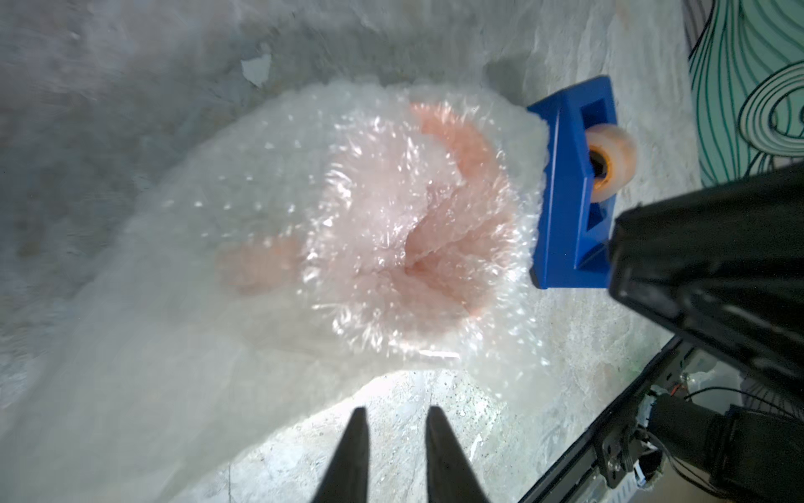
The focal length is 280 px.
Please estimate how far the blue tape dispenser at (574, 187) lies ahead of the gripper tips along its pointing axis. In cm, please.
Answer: 14.6 cm
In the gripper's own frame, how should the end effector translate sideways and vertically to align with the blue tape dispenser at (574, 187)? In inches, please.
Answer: right 5.2 in, up 1.4 in
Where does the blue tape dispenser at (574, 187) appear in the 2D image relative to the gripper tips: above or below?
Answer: above
